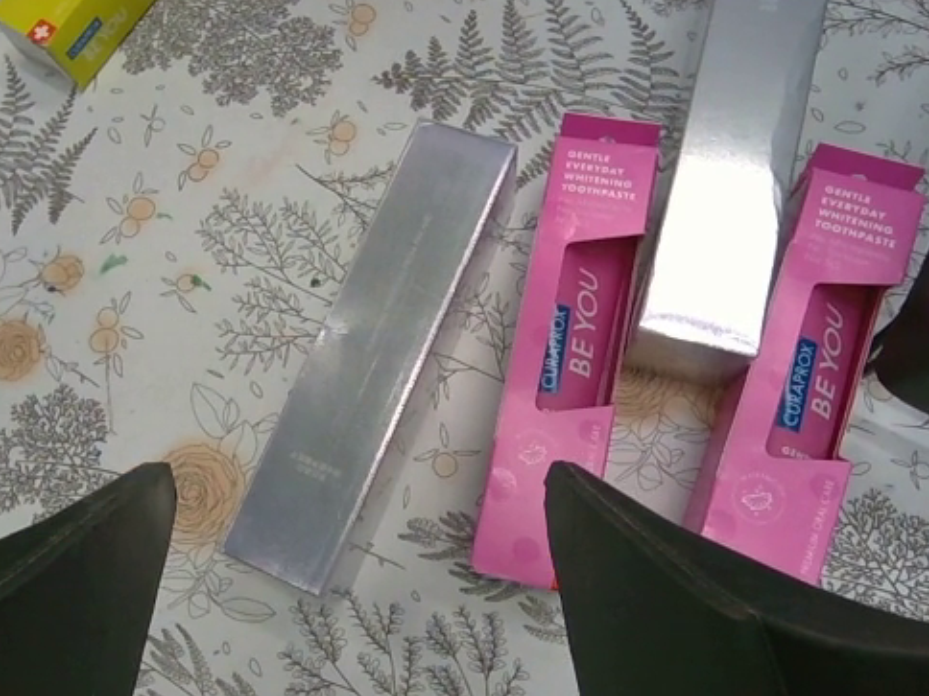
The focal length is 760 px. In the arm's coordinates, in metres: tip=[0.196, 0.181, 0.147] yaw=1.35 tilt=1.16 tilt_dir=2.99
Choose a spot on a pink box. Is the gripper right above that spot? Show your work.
Pink box: pixel (557, 413)
Going straight down, the gripper lands at: (419, 534)
Error right in the image ≈ 0.049 m
Error up in the image ≈ 0.037 m
Image right, in the arm's axes = (cos(yaw), sin(yaw)) = (cos(1.35), sin(1.35)) = (0.219, 0.976)
Image up, in the arm's axes = (-sin(yaw), cos(yaw)) = (-0.976, 0.219)
Move = error right × image right + error up × image up = 0.049 × (0.219, 0.976) + 0.037 × (-0.976, 0.219) = (-0.025, 0.056) m
New position = tip + move = (0.196, 0.181) + (-0.025, 0.056) = (0.171, 0.237) m
Distance to move = √((-0.025)² + 0.056²) = 0.061 m
Lined up (within 0.02 m)? 0.061 ≥ 0.02, so no
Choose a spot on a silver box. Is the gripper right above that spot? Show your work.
Silver box: pixel (714, 257)
Going straight down, the gripper lands at: (419, 534)
Error right in the image ≈ 0.102 m
Error up in the image ≈ 0.084 m
Image right, in the arm's axes = (cos(yaw), sin(yaw)) = (cos(1.35), sin(1.35)) = (0.219, 0.976)
Image up, in the arm's axes = (-sin(yaw), cos(yaw)) = (-0.976, 0.219)
Move = error right × image right + error up × image up = 0.102 × (0.219, 0.976) + 0.084 × (-0.976, 0.219) = (-0.060, 0.118) m
New position = tip + move = (0.196, 0.181) + (-0.060, 0.118) = (0.136, 0.299) m
Distance to move = √((-0.060)² + 0.118²) = 0.132 m
Lined up (within 0.02 m)? 0.132 ≥ 0.02, so no
